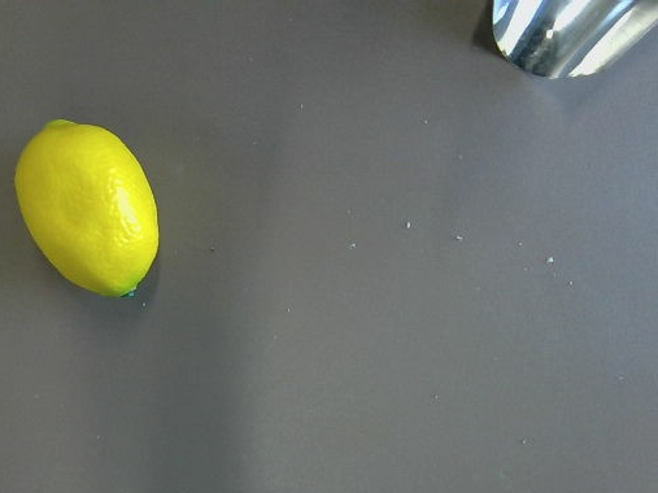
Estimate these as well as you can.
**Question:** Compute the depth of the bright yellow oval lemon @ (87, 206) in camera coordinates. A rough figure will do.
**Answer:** I'd say 28 cm.

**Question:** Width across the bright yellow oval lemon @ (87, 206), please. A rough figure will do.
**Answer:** Approximately 6 cm.

